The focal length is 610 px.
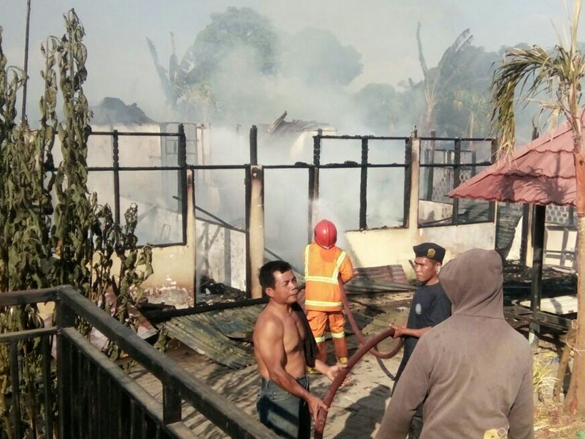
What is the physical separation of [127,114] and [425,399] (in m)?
28.9

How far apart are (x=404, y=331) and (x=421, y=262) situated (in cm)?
61

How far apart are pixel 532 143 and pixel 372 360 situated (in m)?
3.44

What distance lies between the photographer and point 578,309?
567cm

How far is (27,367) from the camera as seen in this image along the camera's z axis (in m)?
3.45

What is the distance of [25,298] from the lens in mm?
2639

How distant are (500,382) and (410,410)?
1.32 ft

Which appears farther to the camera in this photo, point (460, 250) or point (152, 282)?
point (460, 250)

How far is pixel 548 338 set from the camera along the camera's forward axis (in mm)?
8855

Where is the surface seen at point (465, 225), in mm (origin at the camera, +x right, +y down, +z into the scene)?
(4104, 145, 14424)

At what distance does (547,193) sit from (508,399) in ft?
15.6

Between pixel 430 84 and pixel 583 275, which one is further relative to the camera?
pixel 430 84

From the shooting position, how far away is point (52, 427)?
289cm

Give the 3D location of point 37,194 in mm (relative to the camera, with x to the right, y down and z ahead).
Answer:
(-1468, -145, 3577)

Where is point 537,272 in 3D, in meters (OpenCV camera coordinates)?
(3.04, 0.66, 7.51)

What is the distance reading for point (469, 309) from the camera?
2575 mm

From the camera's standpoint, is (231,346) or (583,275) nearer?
(583,275)

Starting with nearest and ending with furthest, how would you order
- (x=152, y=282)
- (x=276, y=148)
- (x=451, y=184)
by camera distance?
(x=152, y=282)
(x=451, y=184)
(x=276, y=148)

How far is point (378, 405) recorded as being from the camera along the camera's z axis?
21.0ft

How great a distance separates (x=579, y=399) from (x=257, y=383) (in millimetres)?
3367

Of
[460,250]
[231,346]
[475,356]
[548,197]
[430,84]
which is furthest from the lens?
[430,84]

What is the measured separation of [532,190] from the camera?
6.96 meters

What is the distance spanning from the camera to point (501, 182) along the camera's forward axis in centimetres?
748
